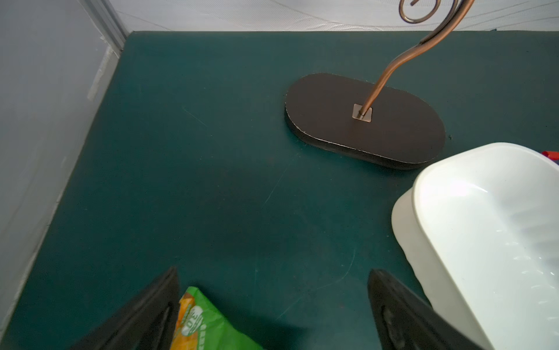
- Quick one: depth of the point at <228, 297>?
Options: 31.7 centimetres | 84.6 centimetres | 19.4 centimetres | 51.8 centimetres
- 19.4 centimetres
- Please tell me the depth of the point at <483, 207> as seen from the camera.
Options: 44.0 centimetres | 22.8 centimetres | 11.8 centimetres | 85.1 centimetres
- 22.8 centimetres
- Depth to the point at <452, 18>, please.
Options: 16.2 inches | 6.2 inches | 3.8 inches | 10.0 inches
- 6.2 inches
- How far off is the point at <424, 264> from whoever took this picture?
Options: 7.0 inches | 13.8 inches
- 7.0 inches
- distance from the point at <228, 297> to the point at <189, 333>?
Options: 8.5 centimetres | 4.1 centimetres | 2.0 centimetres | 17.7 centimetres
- 4.1 centimetres
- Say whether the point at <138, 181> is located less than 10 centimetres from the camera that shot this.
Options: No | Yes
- No
